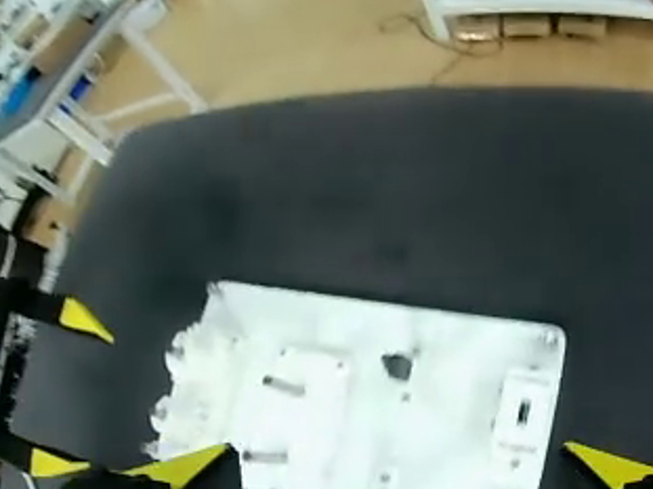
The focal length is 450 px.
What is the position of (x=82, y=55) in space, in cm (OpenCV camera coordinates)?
(-96.7, -73.8, 141.7)

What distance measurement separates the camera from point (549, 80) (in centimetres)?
120.3

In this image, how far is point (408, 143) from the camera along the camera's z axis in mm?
378

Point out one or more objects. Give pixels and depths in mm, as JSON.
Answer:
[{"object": "board", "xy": [460, 374], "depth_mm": 259}]

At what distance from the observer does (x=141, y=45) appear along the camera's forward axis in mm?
1536

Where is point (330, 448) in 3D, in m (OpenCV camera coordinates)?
(-0.001, 0.134, 0.273)

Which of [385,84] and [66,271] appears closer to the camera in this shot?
[66,271]

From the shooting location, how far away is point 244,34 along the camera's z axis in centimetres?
223.1

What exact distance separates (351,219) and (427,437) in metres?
0.185

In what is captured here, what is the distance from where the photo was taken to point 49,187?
1.661 meters

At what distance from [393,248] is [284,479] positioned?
7.38 inches

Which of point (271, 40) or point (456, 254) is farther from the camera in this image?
point (271, 40)

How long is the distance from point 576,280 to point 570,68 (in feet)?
4.124

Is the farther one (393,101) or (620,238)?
(393,101)

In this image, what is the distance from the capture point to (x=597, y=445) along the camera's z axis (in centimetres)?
20.3

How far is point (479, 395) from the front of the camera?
0.810 ft

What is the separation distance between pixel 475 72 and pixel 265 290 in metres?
1.281

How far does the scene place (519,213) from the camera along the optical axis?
0.976 ft
